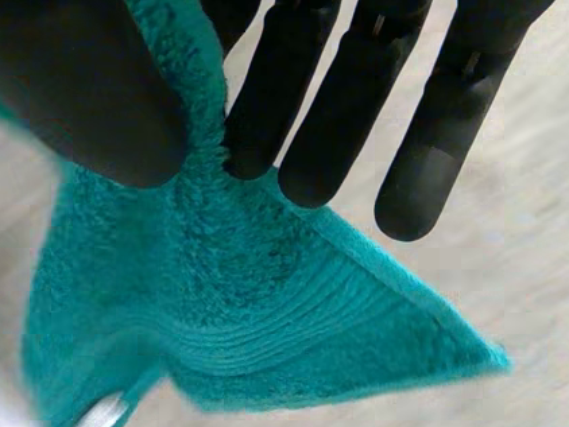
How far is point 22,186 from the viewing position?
593mm

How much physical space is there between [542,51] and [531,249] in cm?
21.3

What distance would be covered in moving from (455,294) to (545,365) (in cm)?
11.6

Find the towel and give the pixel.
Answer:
(220,294)

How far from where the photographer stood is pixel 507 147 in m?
0.584

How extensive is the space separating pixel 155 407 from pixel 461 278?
1.168 feet

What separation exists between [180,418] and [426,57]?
480 millimetres

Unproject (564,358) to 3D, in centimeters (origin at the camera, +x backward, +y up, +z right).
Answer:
(-56.7, -15.1, 28.7)

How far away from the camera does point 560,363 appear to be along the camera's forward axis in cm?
56.6

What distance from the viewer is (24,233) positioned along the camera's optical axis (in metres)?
0.586

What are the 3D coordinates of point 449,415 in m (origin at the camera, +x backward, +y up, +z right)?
(-0.563, -0.211, 0.171)

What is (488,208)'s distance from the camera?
0.579 meters

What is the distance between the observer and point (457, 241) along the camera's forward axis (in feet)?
1.893

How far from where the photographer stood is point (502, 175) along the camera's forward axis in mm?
582

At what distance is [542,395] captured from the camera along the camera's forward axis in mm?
564
